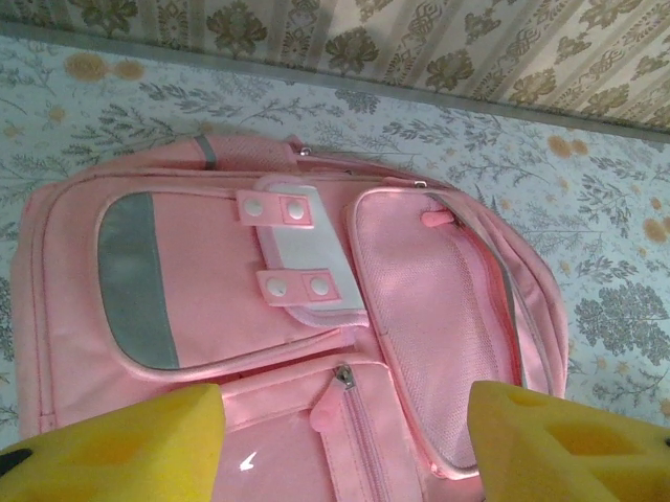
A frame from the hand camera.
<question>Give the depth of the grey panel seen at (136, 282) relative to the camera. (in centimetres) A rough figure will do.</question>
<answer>~22 cm</answer>
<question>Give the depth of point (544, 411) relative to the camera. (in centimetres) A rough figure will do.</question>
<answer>~7 cm</answer>
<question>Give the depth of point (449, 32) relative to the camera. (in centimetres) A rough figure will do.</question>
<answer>~50 cm</answer>
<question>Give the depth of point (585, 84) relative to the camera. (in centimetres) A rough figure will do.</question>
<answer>~60 cm</answer>
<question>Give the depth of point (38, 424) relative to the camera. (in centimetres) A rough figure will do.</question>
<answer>~19 cm</answer>
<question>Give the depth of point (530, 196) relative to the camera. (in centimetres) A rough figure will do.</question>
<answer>~54 cm</answer>
